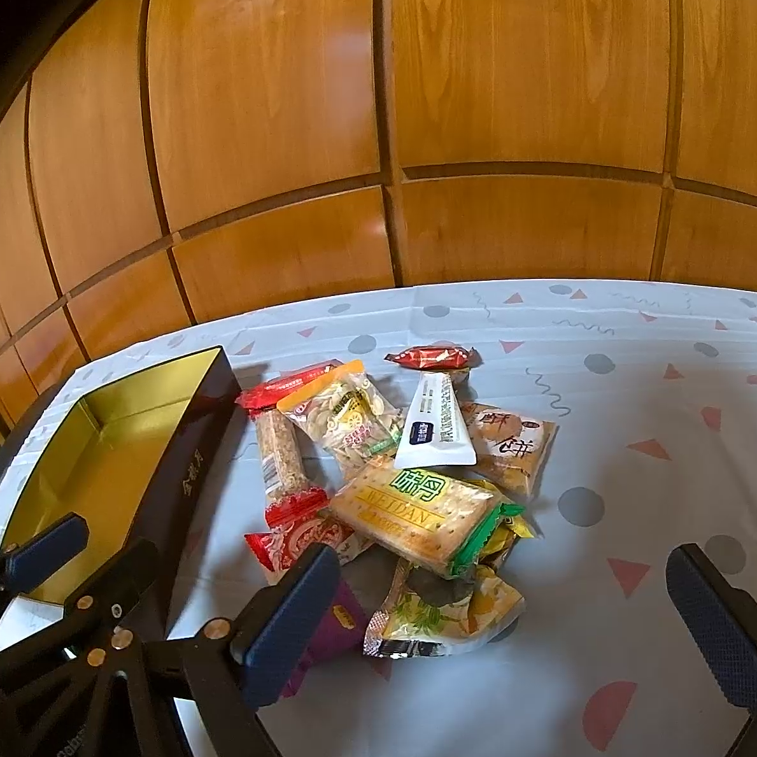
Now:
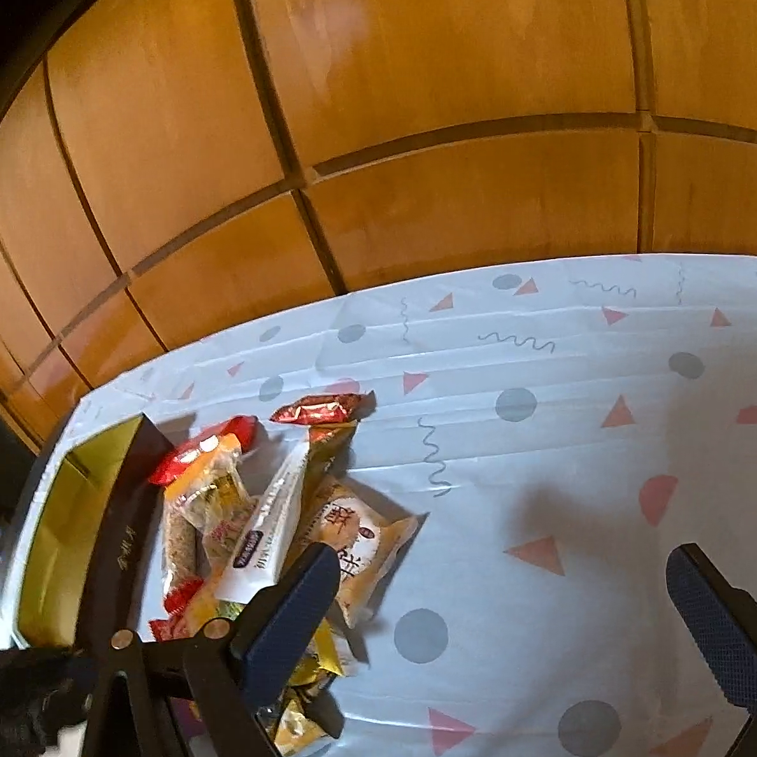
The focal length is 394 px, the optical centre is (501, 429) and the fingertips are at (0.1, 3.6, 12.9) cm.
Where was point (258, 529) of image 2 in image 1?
[426, 421]
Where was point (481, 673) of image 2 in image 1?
[637, 527]
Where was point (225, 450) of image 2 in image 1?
[348, 373]
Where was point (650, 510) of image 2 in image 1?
[712, 424]
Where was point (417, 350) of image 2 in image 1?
[505, 326]
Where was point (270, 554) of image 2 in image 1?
[456, 433]
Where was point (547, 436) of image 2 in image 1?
[629, 382]
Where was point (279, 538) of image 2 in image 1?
[458, 424]
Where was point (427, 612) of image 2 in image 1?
[581, 489]
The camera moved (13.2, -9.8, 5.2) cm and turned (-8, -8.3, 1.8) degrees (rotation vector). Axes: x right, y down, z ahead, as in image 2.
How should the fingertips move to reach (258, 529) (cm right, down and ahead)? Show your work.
In image 1: (426, 421)
Lens distortion: too large to triangulate
Depth ≈ 19.6 cm
Right of the camera ≈ -14.4 cm
Down from the camera ≈ 5.9 cm
From the fingertips = (right, down, depth) - fingertips = (-14.4, 5.9, 19.6) - (0.1, 3.6, 12.9) = (-14.5, 2.3, 6.7) cm
Would closing now pinch that exact spot? no
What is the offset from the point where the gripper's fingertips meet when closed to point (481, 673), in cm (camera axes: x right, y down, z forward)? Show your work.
In image 1: (637, 527)
Lens distortion: too large to triangulate
Depth ≈ 17.2 cm
Right of the camera ≈ -1.0 cm
Down from the camera ≈ 12.4 cm
From the fingertips = (right, down, depth) - fingertips = (-1.0, 12.4, 17.2) - (0.1, 3.6, 12.9) = (-1.1, 8.8, 4.3) cm
Would closing now pinch that exact spot? no
